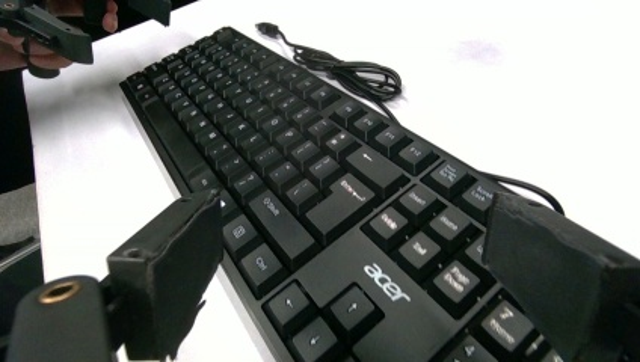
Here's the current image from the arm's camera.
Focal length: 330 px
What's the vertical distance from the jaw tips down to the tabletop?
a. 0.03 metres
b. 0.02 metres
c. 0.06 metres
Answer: c
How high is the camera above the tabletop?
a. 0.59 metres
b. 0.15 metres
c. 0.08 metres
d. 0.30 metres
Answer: b
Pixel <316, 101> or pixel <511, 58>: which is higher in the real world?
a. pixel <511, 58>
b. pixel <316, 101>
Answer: b
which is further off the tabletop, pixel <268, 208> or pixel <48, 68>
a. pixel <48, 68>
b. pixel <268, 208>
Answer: a
